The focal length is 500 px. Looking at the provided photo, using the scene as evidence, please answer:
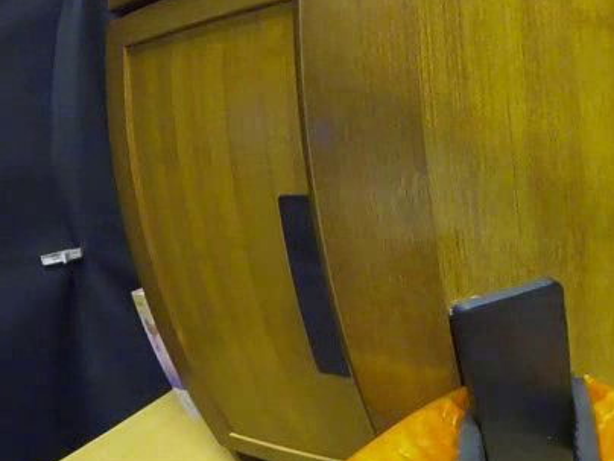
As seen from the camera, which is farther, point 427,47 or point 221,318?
point 221,318

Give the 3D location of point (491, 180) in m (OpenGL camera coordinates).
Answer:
(0.054, 0.016, -0.134)

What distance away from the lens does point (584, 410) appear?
10.8 centimetres

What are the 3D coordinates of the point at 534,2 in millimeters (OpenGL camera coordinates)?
(66, 81, -124)

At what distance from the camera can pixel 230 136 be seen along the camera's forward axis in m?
0.35

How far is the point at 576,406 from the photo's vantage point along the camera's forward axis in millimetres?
112

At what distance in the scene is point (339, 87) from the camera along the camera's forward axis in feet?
0.39

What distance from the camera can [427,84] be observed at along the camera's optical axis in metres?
0.12

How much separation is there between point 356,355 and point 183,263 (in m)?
0.31

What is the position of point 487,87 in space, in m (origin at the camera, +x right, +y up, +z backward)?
(0.051, 0.047, -0.128)

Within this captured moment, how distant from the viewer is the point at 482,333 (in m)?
0.12

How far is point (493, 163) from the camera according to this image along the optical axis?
0.13 meters

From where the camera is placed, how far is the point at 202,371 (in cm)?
48.3

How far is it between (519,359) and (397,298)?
38mm

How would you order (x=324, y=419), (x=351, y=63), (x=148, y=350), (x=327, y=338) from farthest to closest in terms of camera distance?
(x=148, y=350) > (x=324, y=419) > (x=327, y=338) > (x=351, y=63)

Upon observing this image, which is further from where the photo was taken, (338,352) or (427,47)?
(338,352)

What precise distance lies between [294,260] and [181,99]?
169 mm

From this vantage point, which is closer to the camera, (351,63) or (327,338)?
(351,63)

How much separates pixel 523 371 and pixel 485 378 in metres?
0.01

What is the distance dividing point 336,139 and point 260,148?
0.23 meters

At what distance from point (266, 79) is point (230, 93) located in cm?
3.5

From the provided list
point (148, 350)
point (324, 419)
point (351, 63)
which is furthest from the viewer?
point (148, 350)

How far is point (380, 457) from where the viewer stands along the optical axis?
106mm
